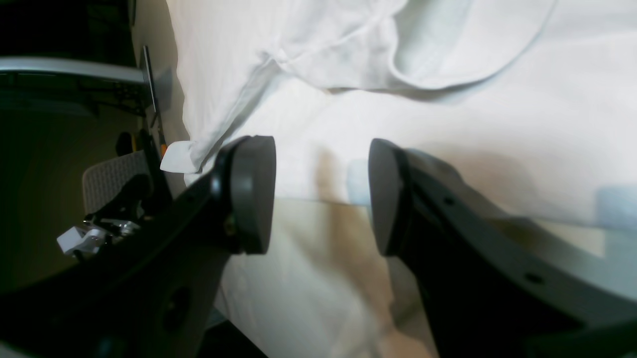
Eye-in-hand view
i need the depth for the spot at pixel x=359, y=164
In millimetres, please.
154 millimetres.
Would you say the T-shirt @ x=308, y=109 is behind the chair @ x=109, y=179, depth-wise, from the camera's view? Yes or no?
No.
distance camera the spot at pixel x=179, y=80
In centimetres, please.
51.0 centimetres.
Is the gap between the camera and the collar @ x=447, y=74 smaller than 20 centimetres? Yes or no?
Yes.
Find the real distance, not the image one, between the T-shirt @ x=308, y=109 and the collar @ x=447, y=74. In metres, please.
0.099 metres.
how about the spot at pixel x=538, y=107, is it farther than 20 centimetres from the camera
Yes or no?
No.
